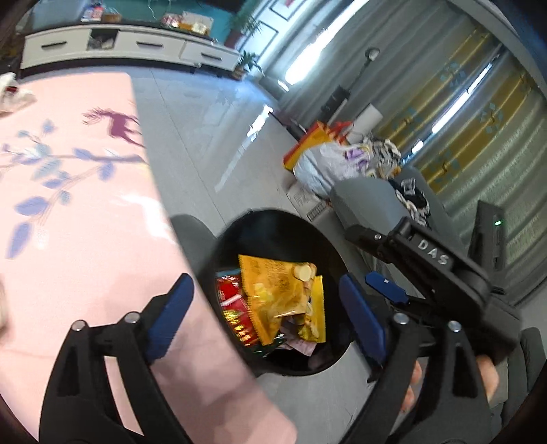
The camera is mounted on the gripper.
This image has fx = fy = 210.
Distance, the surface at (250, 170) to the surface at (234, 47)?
Roughly 155.9 cm in a straight line.
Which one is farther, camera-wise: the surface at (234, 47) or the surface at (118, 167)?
It's the surface at (234, 47).
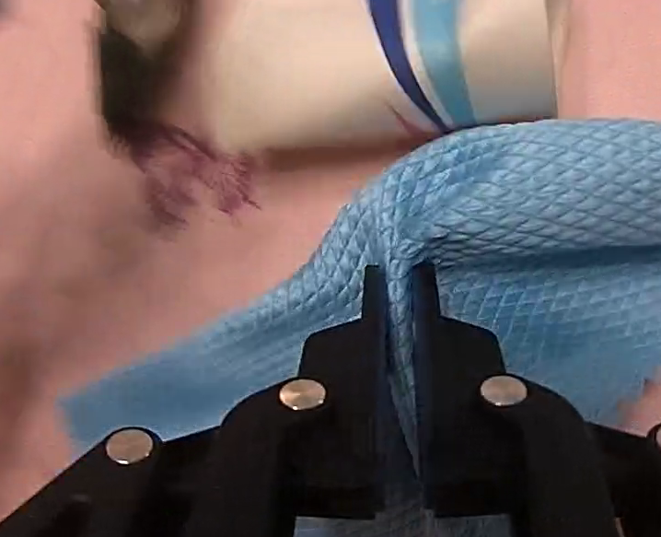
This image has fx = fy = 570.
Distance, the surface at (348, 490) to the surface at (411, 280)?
Roughly 5.3 cm in a straight line.
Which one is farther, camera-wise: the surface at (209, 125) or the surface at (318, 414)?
It's the surface at (209, 125).
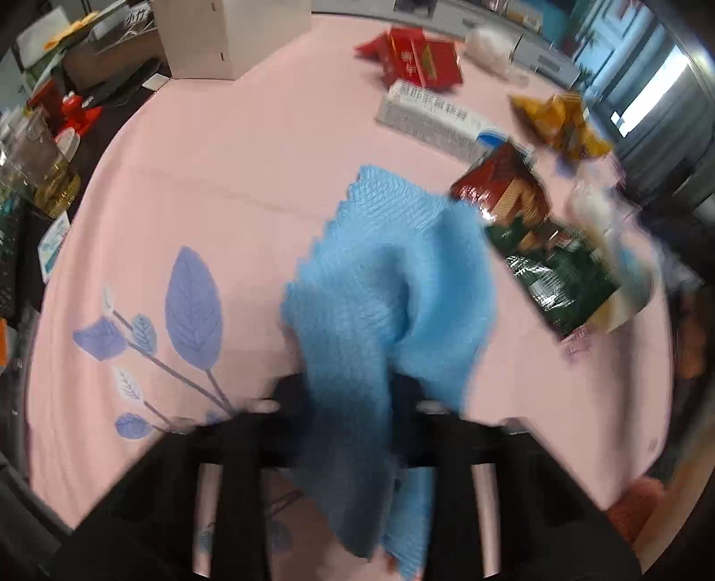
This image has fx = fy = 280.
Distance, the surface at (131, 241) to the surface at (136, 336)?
Roughly 6.5 cm in a straight line.
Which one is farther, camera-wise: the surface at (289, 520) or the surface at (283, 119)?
It's the surface at (283, 119).
